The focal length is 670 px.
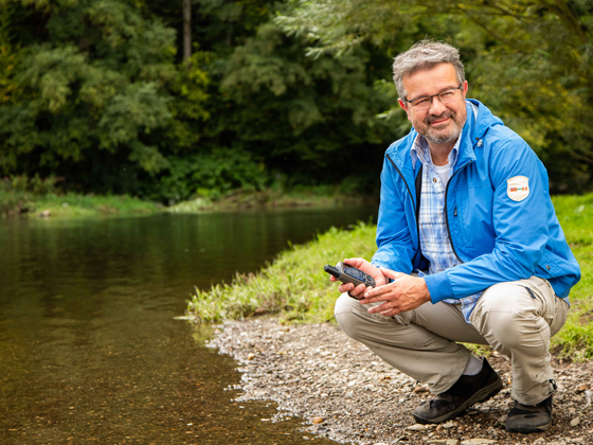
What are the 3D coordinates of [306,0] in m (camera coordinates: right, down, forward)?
(0.13, -2.93, 8.91)

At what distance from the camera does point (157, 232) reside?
1427cm

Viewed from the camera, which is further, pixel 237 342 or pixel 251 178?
pixel 251 178

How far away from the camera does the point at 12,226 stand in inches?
648

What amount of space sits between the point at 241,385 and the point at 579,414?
1.75 metres

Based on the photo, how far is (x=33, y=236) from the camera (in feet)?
43.8

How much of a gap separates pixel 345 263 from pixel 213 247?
321 inches

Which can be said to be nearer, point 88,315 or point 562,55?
point 88,315

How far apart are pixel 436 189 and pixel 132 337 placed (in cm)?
289

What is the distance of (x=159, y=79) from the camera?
84.6ft

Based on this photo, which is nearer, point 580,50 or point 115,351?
point 115,351

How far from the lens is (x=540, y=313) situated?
263 cm

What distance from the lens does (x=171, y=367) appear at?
4150 mm

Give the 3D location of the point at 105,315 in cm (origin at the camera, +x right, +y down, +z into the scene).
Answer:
(-164, 79, 576)

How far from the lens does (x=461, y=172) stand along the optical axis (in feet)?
9.21

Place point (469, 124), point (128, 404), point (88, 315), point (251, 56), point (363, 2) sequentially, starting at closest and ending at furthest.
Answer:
1. point (469, 124)
2. point (128, 404)
3. point (88, 315)
4. point (363, 2)
5. point (251, 56)

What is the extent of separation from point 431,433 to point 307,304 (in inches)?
107

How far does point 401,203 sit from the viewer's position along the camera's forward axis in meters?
3.11

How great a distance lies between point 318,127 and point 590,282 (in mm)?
25894

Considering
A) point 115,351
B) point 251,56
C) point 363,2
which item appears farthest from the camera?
point 251,56

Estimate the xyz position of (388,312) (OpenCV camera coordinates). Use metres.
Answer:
(0.37, 0.36, 2.70)

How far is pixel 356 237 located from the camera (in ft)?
28.1

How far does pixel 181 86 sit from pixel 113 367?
948 inches
